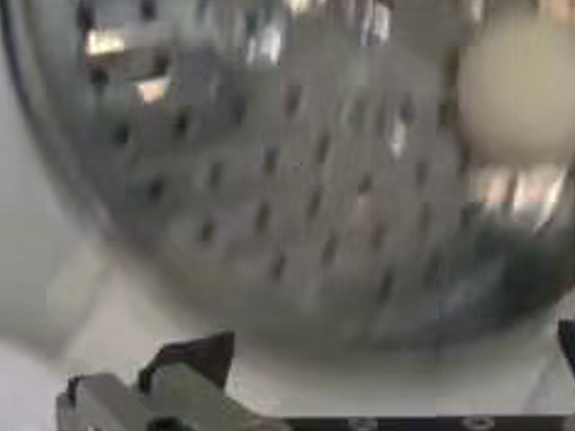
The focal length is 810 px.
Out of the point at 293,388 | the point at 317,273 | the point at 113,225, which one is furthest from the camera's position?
the point at 293,388

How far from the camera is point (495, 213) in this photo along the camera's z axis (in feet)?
1.201

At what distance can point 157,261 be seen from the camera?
1.023 feet

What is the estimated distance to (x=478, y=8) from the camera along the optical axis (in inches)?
13.96

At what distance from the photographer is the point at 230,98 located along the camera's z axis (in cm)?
32.7

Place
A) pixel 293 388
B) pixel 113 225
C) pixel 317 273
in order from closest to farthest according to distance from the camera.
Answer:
pixel 113 225
pixel 317 273
pixel 293 388

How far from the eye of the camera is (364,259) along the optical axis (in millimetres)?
348

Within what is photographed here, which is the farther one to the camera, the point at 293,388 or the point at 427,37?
the point at 293,388

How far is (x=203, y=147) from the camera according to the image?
1.069 feet

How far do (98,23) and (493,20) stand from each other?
170 mm

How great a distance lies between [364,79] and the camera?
0.342 m

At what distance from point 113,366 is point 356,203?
209 mm

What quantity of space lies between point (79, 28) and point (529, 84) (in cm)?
18.5

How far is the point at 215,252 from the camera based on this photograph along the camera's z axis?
0.331m

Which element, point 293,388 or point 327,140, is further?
point 293,388

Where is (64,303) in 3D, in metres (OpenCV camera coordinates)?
(-0.124, 0.048, 0.470)

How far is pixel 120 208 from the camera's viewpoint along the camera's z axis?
1.021 ft

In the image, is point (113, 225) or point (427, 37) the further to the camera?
point (427, 37)

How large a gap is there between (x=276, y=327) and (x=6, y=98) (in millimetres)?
221

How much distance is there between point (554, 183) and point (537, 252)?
0.034m

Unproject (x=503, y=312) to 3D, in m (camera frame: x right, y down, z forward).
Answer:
(0.091, 0.041, 0.333)

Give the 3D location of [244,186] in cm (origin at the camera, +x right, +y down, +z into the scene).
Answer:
(-1.7, -1.2, 33.2)

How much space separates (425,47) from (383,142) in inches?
1.83
